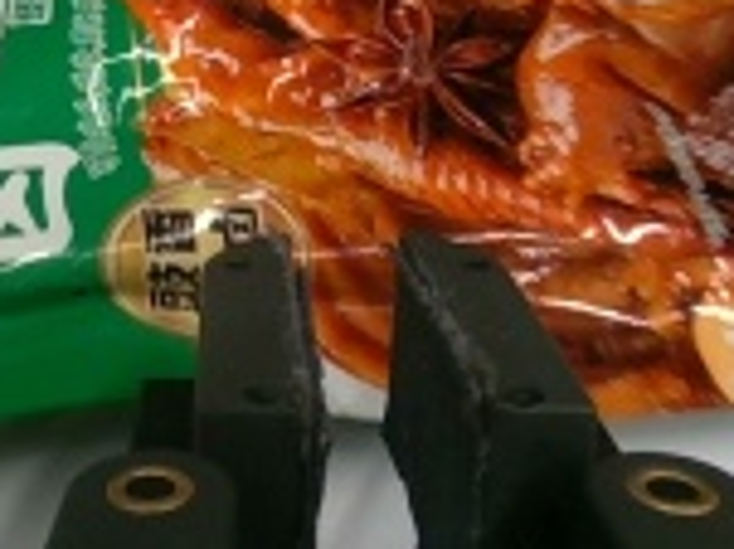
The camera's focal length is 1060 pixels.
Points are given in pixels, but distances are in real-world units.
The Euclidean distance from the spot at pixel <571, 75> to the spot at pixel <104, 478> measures 11.0 cm.
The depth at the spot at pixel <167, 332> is 13.2 cm.
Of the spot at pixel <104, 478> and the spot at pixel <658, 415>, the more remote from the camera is the spot at pixel <658, 415>.
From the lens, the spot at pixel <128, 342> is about 13.1 cm away.
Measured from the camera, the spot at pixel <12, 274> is 13.1 cm away.
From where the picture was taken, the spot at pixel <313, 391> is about 8.5 cm away.
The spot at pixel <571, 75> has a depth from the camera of 16.1 cm.
